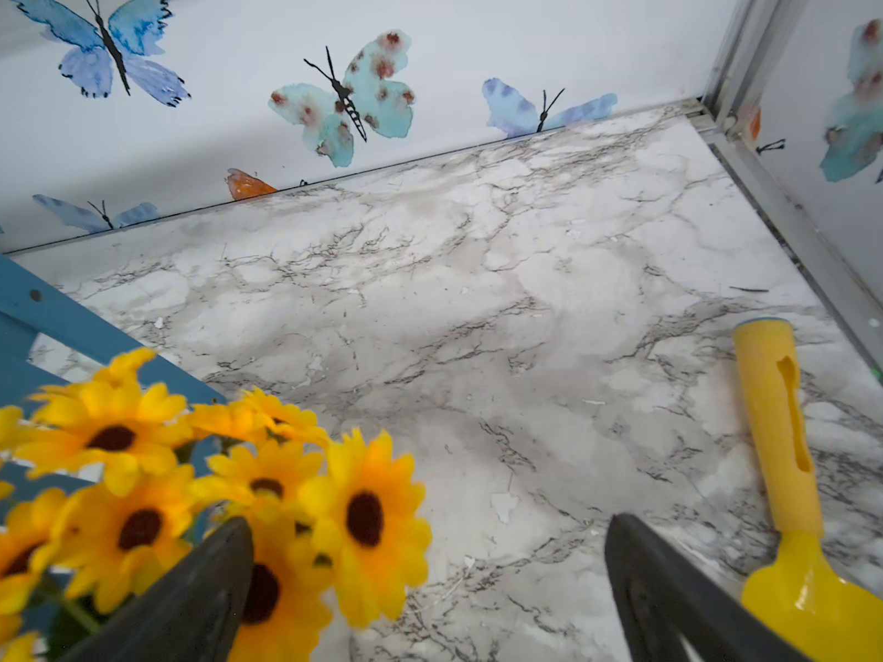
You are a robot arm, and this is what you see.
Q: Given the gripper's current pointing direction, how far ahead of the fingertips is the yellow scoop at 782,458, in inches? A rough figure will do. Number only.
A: 3
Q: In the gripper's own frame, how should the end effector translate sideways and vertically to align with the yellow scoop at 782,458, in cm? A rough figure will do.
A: right: 18, down: 5
